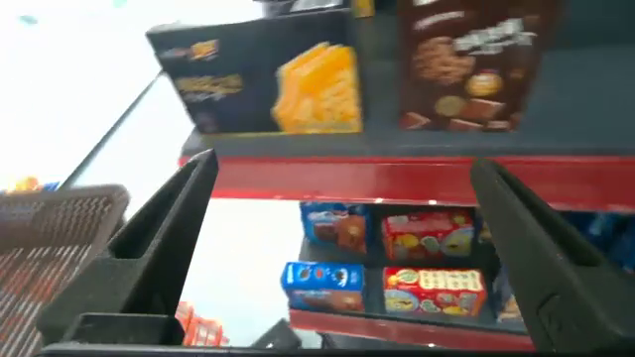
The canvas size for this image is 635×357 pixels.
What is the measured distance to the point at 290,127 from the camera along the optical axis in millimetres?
295

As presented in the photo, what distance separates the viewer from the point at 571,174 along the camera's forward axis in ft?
0.76

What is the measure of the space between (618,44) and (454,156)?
213 mm

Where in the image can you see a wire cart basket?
(50, 239)

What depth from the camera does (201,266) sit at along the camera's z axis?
52.14 inches

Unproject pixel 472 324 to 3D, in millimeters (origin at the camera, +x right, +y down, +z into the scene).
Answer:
(245, 225, 511)

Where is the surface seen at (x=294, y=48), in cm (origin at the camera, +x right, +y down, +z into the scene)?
(-1.7, -9.9, 23.9)

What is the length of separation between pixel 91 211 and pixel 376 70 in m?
0.38

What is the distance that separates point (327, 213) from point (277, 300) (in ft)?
2.25

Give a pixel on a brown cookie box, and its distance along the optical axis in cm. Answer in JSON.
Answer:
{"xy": [465, 59], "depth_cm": 21.8}

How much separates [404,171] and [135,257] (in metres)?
0.21

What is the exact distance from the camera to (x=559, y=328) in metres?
0.08

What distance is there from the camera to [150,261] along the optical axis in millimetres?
78

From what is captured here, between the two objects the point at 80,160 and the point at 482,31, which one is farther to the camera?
the point at 80,160

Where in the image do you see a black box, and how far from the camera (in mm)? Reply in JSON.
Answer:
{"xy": [268, 84], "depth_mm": 266}

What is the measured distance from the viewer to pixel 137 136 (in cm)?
201.9

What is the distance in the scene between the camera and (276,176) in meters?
0.29

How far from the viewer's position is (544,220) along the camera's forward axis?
0.09 meters

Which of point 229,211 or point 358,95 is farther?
point 229,211

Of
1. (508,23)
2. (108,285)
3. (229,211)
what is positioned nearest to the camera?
(108,285)
